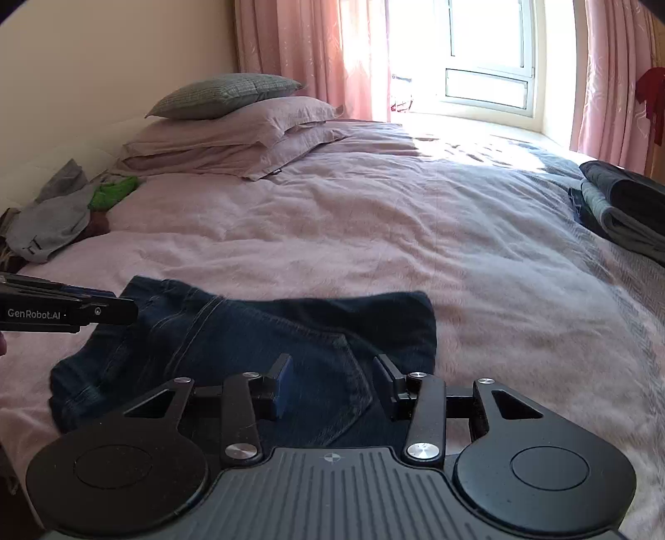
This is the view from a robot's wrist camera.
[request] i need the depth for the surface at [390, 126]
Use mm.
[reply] approximately 1151 mm
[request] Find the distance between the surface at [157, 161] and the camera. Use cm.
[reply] approximately 87.4 cm
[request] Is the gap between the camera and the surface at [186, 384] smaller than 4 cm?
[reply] no
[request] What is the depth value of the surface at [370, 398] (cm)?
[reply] approximately 20.2 cm
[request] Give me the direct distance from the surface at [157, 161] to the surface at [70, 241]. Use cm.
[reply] approximately 45.8 cm
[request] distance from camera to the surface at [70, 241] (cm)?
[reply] approximately 54.6 cm
